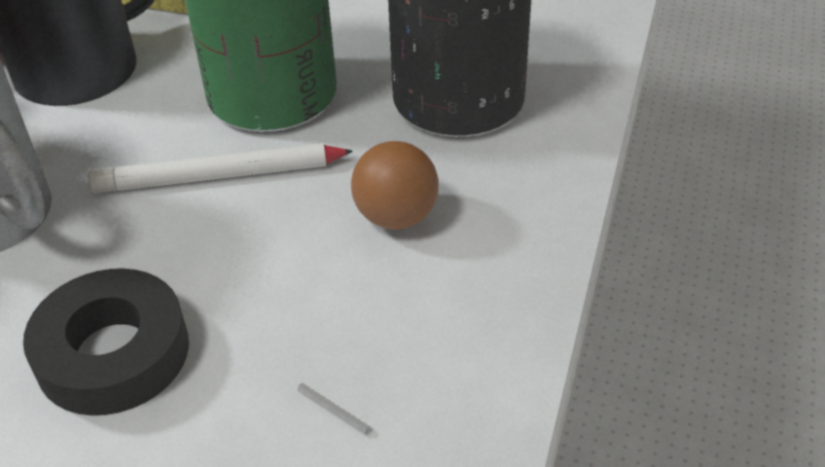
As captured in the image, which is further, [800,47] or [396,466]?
[800,47]

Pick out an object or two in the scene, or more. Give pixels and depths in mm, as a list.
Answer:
- ball (394, 185): 471 mm

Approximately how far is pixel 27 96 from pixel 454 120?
0.247 metres

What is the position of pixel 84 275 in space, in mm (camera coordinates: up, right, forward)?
(-19, -148, 459)

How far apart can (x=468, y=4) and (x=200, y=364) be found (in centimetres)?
20.9

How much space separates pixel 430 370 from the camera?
0.440 m

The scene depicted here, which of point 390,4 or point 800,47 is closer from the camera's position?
point 390,4

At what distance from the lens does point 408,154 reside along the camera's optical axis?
1.566ft

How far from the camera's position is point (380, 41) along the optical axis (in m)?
0.614

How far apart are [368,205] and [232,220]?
0.250ft

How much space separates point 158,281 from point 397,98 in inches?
6.78

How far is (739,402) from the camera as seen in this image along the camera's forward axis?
118.8 cm

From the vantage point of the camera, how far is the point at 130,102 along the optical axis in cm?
57.8

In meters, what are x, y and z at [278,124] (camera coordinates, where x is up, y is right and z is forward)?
(0.059, -0.072, 0.548)

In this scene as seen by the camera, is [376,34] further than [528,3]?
Yes

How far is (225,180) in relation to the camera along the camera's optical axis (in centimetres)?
53.0

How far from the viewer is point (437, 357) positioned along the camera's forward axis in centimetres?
44.5

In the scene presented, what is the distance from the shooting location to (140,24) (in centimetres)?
63.3
